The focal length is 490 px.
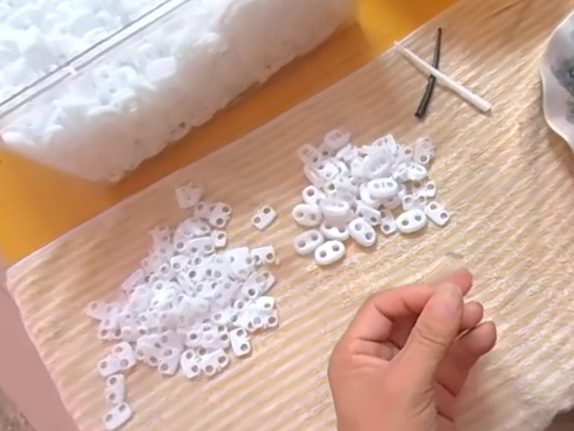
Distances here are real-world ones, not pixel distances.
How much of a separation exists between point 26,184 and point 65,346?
0.155 m

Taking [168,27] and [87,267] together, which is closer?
[168,27]

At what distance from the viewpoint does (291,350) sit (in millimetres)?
337

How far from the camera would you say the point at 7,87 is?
0.313m

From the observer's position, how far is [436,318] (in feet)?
0.814

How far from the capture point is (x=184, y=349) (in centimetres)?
34.6

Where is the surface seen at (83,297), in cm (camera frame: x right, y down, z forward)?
(-14.2, 5.9, 36.7)

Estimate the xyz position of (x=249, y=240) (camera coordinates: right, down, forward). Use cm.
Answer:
(-2.6, 1.9, 36.6)

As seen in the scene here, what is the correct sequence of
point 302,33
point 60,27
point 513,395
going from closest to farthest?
point 513,395 → point 60,27 → point 302,33

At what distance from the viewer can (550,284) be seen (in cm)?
31.7

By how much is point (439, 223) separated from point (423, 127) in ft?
0.261

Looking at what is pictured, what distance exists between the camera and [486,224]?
1.125ft

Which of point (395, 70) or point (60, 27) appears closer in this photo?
point (60, 27)

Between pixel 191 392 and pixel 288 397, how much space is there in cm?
6.5

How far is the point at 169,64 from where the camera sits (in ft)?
1.065

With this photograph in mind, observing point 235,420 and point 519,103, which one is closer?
point 235,420

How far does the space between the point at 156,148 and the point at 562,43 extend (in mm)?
324

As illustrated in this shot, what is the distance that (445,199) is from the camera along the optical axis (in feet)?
1.160

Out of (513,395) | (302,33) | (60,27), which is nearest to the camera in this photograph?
(513,395)

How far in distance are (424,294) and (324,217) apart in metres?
0.108

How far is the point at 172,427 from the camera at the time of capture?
1.090ft

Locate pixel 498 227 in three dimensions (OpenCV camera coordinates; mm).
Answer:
(157, 9, 342)

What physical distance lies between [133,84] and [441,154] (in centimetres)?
22.2
